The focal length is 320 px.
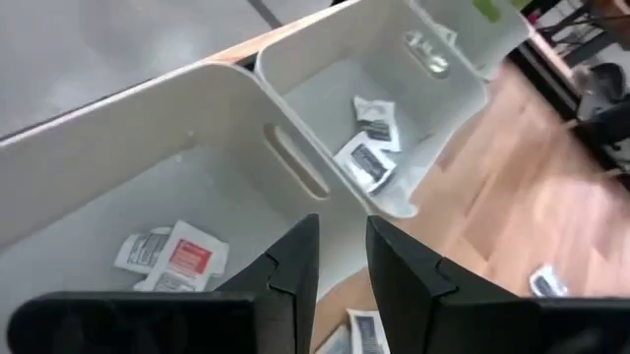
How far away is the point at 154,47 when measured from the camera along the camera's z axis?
1.224m

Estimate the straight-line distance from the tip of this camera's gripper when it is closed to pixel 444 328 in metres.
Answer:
0.056

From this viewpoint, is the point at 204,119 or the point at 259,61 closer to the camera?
the point at 259,61

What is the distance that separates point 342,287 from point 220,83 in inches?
6.54

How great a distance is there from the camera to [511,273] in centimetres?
33.0

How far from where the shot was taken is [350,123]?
0.307m

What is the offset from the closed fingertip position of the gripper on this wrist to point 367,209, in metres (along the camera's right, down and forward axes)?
(0.018, -0.002, 0.067)

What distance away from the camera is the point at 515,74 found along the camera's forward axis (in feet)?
1.707

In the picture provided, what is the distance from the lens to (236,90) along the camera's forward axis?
0.184 m

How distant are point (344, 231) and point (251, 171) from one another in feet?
0.266

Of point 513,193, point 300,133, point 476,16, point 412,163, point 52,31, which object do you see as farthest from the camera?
point 52,31

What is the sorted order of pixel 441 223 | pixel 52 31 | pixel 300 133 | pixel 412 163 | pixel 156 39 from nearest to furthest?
pixel 300 133 < pixel 412 163 < pixel 441 223 < pixel 52 31 < pixel 156 39

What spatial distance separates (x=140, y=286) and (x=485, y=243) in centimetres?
31.5

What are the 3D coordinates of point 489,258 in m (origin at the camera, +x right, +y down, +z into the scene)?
(0.177, 0.081, 0.324)

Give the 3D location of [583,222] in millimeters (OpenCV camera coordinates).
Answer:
(366, 59, 433)

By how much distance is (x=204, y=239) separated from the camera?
20.3cm

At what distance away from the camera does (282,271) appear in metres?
0.067

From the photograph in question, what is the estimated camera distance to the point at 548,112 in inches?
20.50

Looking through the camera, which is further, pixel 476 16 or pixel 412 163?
pixel 476 16

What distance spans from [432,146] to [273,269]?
0.842ft

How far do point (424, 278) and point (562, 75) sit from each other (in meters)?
0.684

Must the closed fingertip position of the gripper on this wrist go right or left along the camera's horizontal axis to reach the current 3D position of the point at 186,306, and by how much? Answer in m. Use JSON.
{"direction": "left", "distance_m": 0.024}

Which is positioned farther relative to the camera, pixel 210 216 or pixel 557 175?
pixel 557 175

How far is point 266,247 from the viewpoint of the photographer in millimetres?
225

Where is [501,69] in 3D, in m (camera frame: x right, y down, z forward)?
(0.295, -0.176, 0.505)

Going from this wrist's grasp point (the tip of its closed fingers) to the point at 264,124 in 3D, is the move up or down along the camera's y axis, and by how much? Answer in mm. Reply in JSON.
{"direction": "up", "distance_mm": 52}

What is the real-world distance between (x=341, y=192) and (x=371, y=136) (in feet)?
0.460
